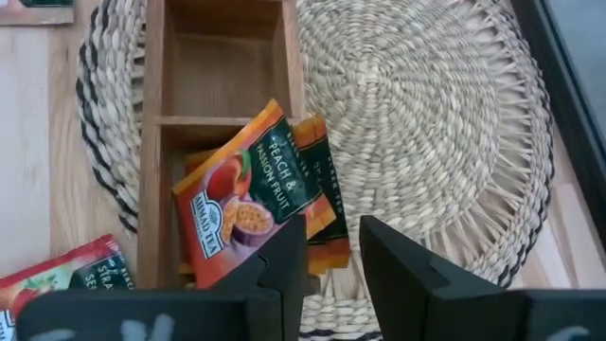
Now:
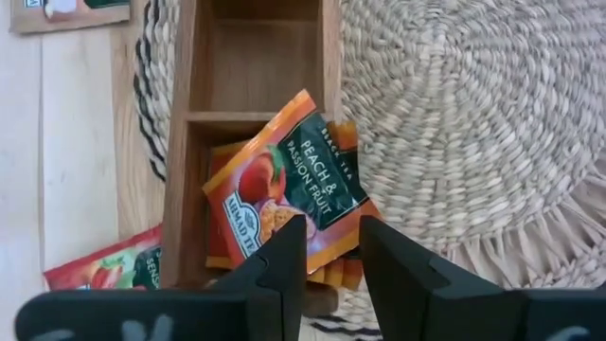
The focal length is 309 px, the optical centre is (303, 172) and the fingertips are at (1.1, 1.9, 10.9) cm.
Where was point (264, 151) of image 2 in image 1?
[236, 153]
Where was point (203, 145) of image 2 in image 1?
[172, 149]
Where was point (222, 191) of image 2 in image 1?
[192, 191]
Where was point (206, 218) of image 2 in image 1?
[172, 217]
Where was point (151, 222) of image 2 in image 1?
[92, 235]
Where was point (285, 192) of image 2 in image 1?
[249, 189]
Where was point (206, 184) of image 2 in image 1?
[177, 185]
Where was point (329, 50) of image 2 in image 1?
[292, 62]
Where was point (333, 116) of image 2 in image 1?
[301, 120]
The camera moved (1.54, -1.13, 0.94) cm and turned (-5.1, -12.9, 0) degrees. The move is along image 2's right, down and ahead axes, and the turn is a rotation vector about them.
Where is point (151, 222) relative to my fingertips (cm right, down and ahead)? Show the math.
In image 1: (92, 235)
Lens distortion: small
Corrected for the turn = (92, 235) rotated by (5.1, 12.9, 0) degrees = (184, 201)
Disparity in x = 184 - 151 = 33 px
Pixels from centre = 184 - 303 = -119 px
Depth = (focal length × move right - pixels from centre × move ahead) / disparity = (309 × 1.54 - (-119) × 0.94) / 33 = (475.86 - (-111.86)) / 33 = 587.72 / 33 = 17.8 cm
Right of the camera = (x - centre x) × depth / focal length = (151 - 303) × 17.8 / 309 = -8.8 cm
Down from the camera = (y - centre y) × depth / focal length = (222 - 172) × 17.8 / 309 = 2.9 cm
From the fingertips = (right, down, depth) - fingertips = (-8.8, 2.9, 17.8) - (1.1, 1.9, 10.9) = (-9.9, 1.0, 6.9) cm
Between the fingers? no
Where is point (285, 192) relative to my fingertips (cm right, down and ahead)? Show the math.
In image 1: (249, 189)
Lens distortion: small
Corrected for the turn = (249, 189) rotated by (5.1, 12.9, 0) degrees = (319, 161)
Disparity in x = 319 - 285 = 34 px
Pixels from centre = 319 - 303 = 16 px
Depth = (focal length × move right - pixels from centre × move ahead) / disparity = (309 × 1.54 - 16 × 0.94) / 34 = (475.86 - 15.04) / 34 = 460.82 / 34 = 13.6 cm
Right of the camera = (x - centre x) × depth / focal length = (285 - 303) × 13.6 / 309 = -0.8 cm
Down from the camera = (y - centre y) × depth / focal length = (192 - 172) × 13.6 / 309 = 0.9 cm
From the fingertips = (right, down, depth) - fingertips = (-0.8, 0.9, 13.6) - (1.1, 1.9, 10.9) = (-1.9, -1.0, 2.7) cm
Between the fingers? no
